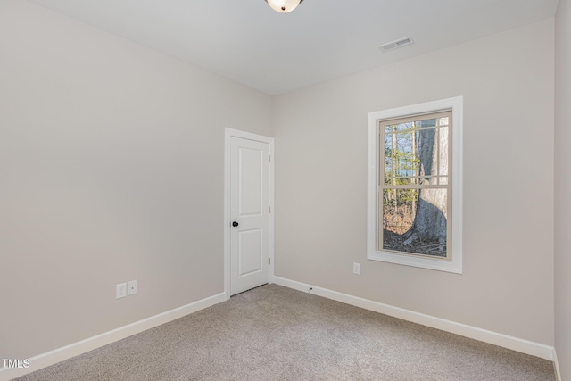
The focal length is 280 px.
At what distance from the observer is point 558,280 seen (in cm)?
202

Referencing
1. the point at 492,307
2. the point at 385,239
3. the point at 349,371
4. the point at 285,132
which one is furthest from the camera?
the point at 285,132

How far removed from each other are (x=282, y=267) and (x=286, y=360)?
6.05 feet

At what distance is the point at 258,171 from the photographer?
392 centimetres

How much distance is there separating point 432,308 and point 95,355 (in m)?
3.04

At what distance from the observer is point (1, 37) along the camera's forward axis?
1.95 metres

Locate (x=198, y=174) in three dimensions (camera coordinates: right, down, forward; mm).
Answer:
(-989, -183, 3172)

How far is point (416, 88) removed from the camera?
2889mm

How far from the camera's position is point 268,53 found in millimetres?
2854

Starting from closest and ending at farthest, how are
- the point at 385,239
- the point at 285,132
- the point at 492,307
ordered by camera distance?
the point at 492,307
the point at 385,239
the point at 285,132

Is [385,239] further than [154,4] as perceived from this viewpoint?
Yes

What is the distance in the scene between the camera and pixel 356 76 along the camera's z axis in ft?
10.8

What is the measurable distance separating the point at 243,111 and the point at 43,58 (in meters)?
2.03

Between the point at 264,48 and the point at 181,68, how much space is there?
0.97 metres

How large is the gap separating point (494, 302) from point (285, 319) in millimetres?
1931

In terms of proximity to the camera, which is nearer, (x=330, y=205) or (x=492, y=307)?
(x=492, y=307)

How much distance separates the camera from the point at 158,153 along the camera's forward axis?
2.82 meters

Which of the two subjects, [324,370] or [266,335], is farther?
[266,335]

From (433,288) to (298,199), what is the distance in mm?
1896

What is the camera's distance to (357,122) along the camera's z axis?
3.31 meters

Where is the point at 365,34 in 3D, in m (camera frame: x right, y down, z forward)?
(0.71, -1.40, 2.50)

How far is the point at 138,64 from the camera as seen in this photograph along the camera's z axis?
106 inches

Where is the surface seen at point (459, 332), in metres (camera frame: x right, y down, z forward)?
(1.62, 1.32, 2.60)
